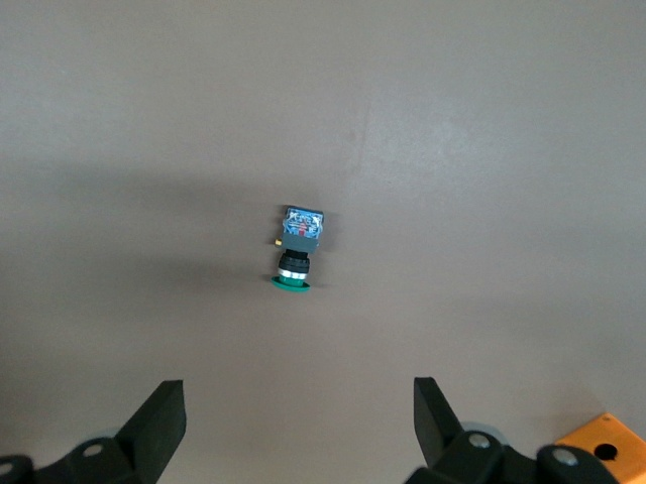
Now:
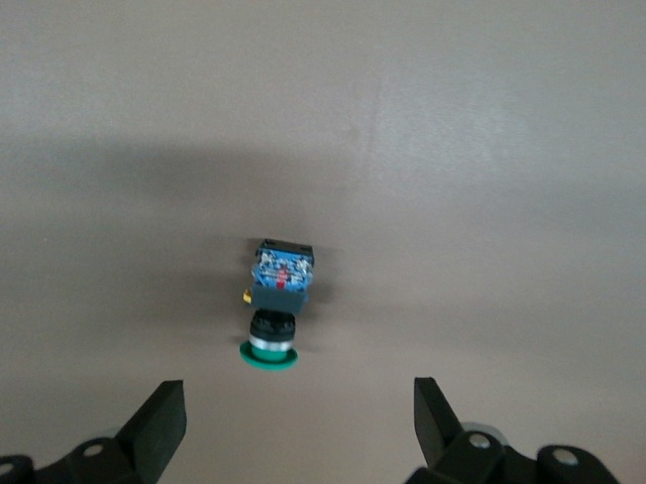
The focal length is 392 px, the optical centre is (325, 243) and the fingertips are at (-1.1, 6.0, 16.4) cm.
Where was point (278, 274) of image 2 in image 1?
[300, 225]
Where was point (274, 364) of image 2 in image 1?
[295, 287]
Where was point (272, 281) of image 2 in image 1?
[296, 230]
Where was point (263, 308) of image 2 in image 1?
[289, 248]
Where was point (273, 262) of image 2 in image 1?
[297, 217]
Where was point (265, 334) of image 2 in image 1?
[290, 266]
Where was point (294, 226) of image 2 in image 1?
[309, 197]
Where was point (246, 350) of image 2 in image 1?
[276, 278]
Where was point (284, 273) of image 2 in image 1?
[304, 224]
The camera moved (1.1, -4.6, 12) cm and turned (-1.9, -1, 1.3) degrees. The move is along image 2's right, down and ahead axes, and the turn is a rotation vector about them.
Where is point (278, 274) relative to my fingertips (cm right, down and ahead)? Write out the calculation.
In image 1: (300, 225)
Lens distortion: small
With the camera's turn undone = (300, 225) rotated by (1.9, 1, -1.3) degrees = (306, 212)
Shift in y = 212 - 274 = -62 px
Pixels from centre = 212 - 243 = -31 px
Depth = (focal length * move down - pixels from centre * move ahead) / shift = (392 * (-4.6) - (-31) * 12) / (-62) = (-1803.2 - (-372)) / (-62) = -1431.2 / (-62) = 23.1 cm
Right of the camera = (x - centre x) * depth / focal length = (278 - 325) * 23.1 / 392 = -2.8 cm
Down from the camera = (y - centre y) * depth / focal length = (274 - 243) * 23.1 / 392 = 1.8 cm
From the fingertips = (right, down, depth) - fingertips = (-2.8, 1.8, 23.1) - (-1.1, 6.0, 16.4) = (-1.7, -4.2, 6.7) cm
Would closing now pinch that exact spot? no
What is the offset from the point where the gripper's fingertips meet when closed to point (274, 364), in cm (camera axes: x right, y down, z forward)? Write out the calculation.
In image 1: (295, 287)
Lens distortion: small
With the camera's turn undone = (295, 287) rotated by (1.9, 1, -1.3) degrees = (303, 274)
Shift in y = 274 - 364 = -90 px
Pixels from centre = 274 - 243 = 31 px
Depth = (focal length * move down - pixels from centre * move ahead) / shift = (392 * (-4.6) - 31 * 12) / (-90) = (-1803.2 - 372) / (-90) = -2175.2 / (-90) = 24.2 cm
Right of the camera = (x - centre x) * depth / focal length = (274 - 325) * 24.2 / 392 = -3.1 cm
Down from the camera = (y - centre y) * depth / focal length = (364 - 243) * 24.2 / 392 = 7.5 cm
From the fingertips = (right, down, depth) - fingertips = (-3.1, 7.5, 24.2) - (-1.1, 6.0, 16.4) = (-2.0, 1.5, 7.8) cm
Would closing now pinch that exact spot? no
